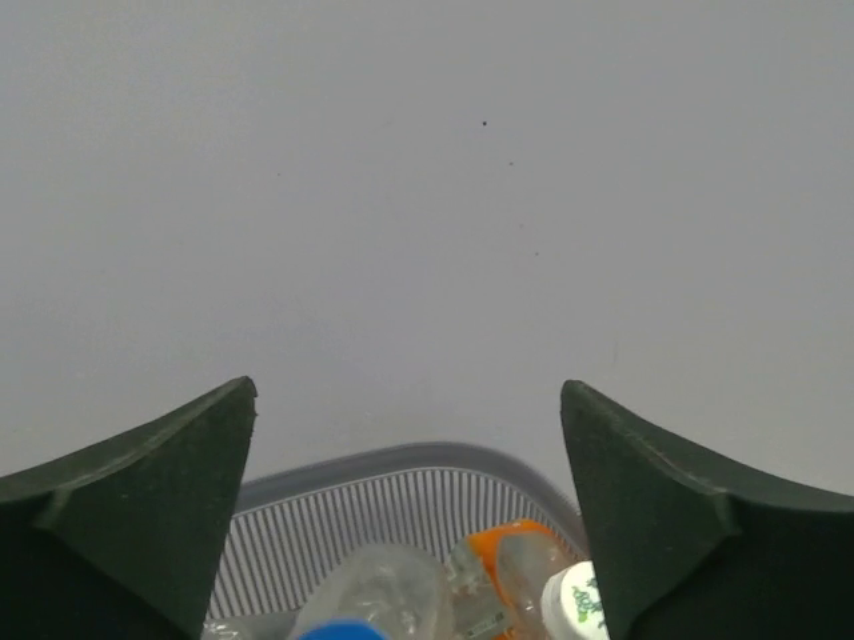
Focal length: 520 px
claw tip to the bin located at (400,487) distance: 0.214m
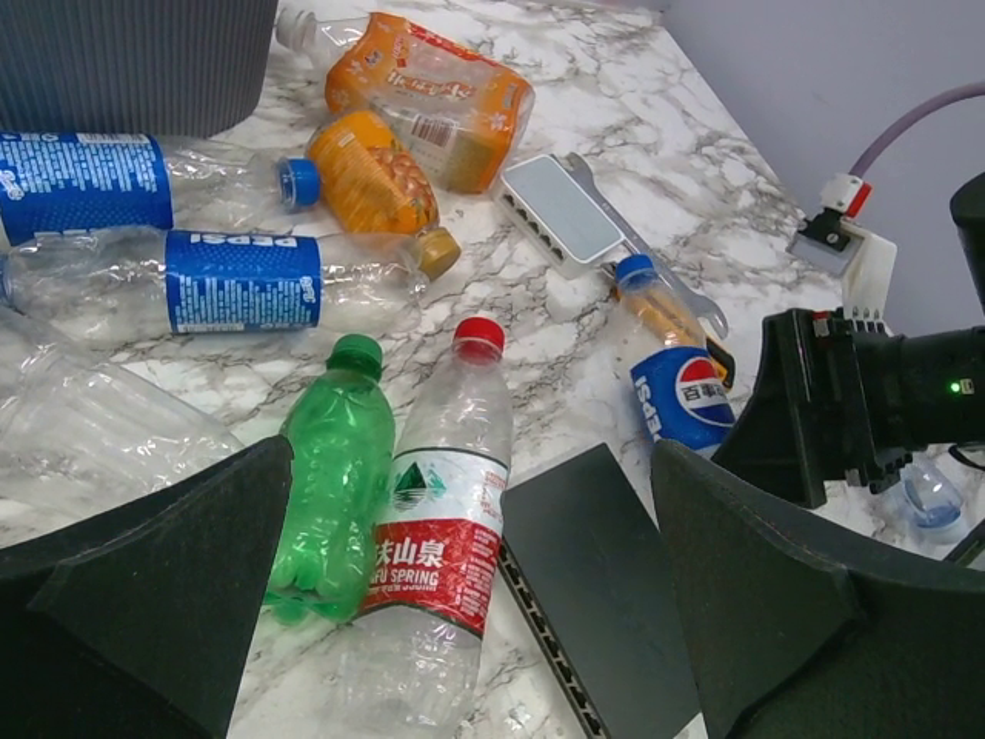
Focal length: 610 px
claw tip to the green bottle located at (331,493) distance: 0.144m
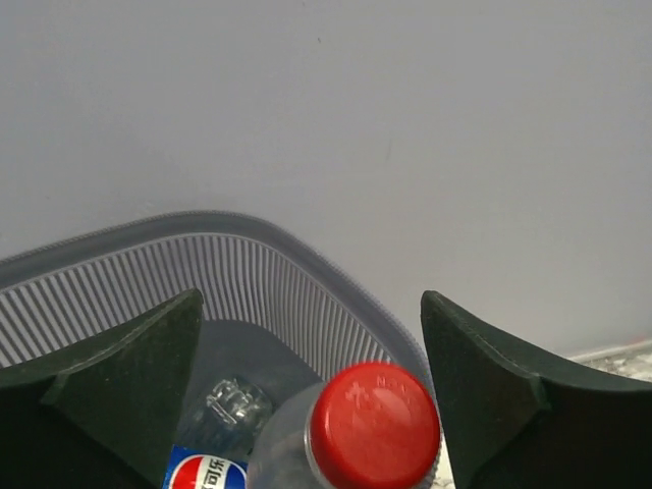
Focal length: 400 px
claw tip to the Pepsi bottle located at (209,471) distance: 0.202m
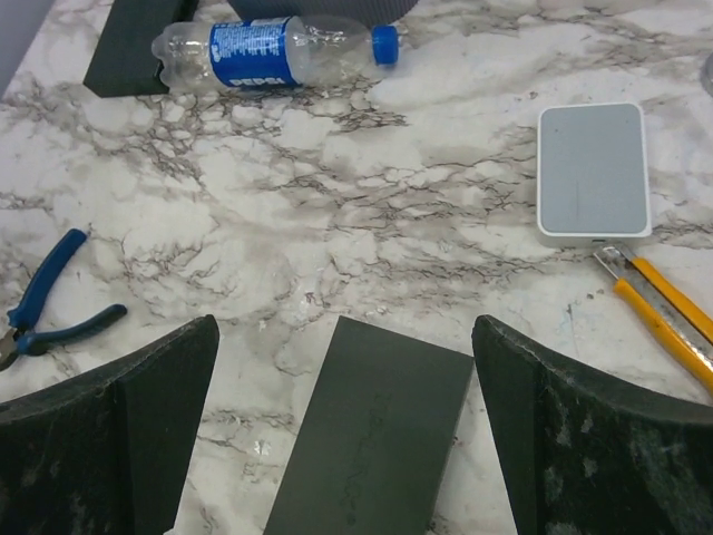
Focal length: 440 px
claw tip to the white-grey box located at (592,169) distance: 0.241m
